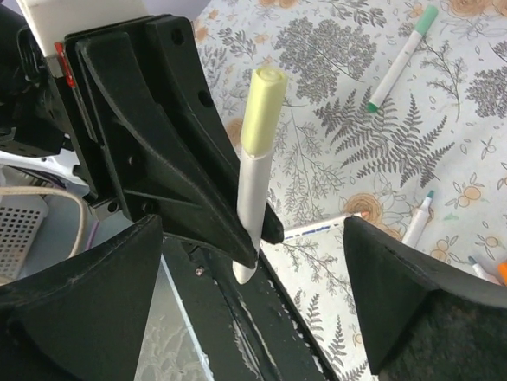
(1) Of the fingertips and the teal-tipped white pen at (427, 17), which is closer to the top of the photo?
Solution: the teal-tipped white pen at (427, 17)
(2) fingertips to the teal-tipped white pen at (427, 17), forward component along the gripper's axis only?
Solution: 28.8cm
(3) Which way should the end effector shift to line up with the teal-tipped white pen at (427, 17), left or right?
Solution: right
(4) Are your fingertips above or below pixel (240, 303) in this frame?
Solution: above
